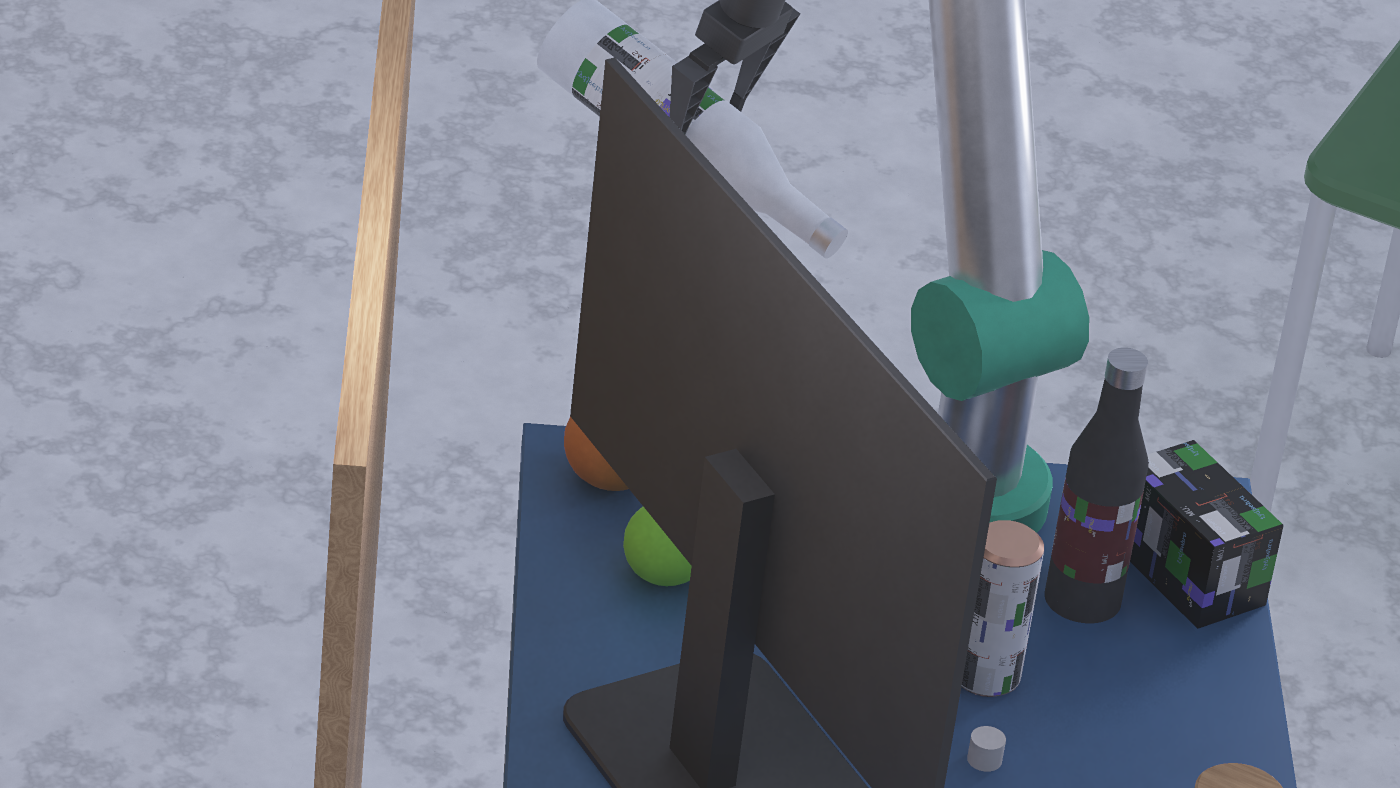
The distance of the cap at (986, 748) from the bottle at (1101, 499) is about 0.22 m.
Measured across, the box at (1204, 537) comes to 0.13 m.
From where the picture was taken, the box at (1204, 537) is about 3.49 m away.
The estimated width of the bottle at (1101, 499) is 0.06 m.
